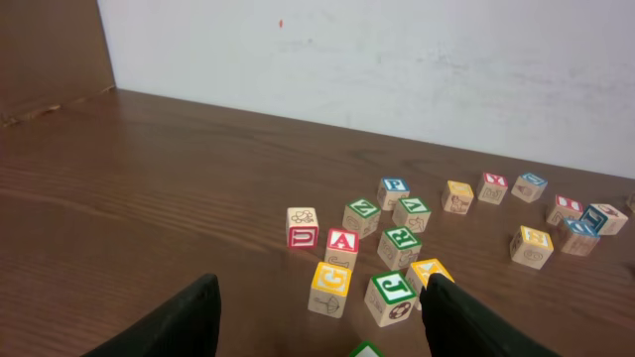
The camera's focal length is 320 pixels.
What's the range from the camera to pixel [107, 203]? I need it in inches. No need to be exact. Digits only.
14
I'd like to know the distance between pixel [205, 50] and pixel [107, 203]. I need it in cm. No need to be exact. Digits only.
35
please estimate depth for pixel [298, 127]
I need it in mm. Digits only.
595
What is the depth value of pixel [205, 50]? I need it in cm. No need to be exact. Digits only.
59
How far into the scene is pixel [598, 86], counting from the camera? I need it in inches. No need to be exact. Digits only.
20
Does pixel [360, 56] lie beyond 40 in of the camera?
nope
